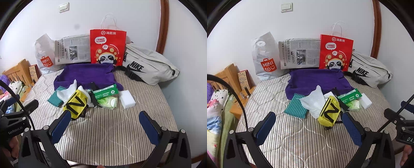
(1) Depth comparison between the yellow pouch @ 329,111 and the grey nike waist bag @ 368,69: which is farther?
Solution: the grey nike waist bag
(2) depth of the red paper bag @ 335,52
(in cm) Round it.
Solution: 48 centimetres
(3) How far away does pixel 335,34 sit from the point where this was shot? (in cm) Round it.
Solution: 46 centimetres
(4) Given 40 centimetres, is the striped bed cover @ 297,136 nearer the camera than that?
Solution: yes
